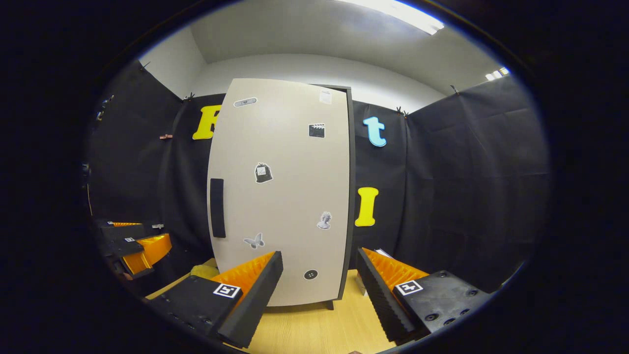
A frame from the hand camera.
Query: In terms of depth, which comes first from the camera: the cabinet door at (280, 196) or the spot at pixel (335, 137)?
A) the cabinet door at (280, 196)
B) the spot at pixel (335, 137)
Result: A) the cabinet door at (280, 196)
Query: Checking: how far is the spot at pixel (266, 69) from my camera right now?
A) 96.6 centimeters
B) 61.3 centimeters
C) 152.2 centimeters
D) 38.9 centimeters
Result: A) 96.6 centimeters
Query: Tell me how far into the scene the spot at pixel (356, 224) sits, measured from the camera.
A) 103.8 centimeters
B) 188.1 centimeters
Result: A) 103.8 centimeters
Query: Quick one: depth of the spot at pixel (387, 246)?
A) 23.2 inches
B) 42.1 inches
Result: B) 42.1 inches
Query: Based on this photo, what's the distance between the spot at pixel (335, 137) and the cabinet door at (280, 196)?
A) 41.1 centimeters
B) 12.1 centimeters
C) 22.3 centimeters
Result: C) 22.3 centimeters
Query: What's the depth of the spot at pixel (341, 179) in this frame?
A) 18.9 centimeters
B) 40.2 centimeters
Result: B) 40.2 centimeters
